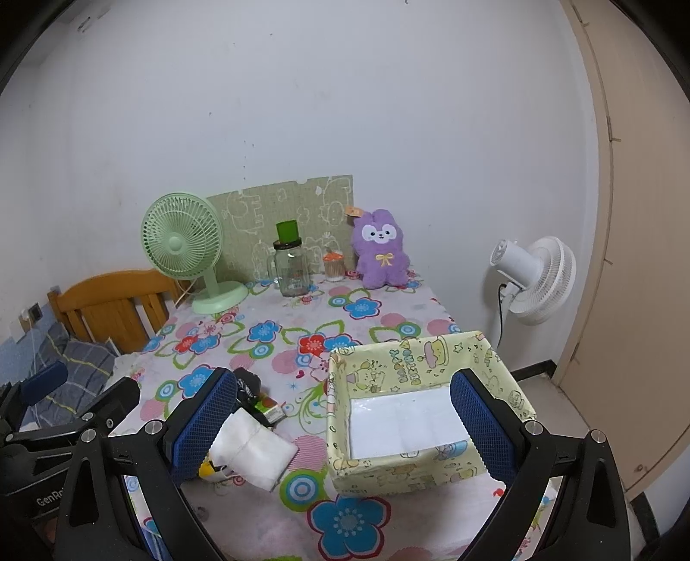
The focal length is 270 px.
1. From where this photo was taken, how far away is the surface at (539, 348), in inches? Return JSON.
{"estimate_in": 41.6}
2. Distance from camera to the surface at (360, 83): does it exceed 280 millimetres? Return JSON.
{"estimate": true}
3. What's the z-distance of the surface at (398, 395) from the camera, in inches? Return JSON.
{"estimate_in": 13.4}
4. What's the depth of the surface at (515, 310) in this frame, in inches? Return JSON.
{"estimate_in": 27.0}
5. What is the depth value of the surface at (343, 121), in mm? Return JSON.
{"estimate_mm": 611}
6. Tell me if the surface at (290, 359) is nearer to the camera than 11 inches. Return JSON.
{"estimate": false}
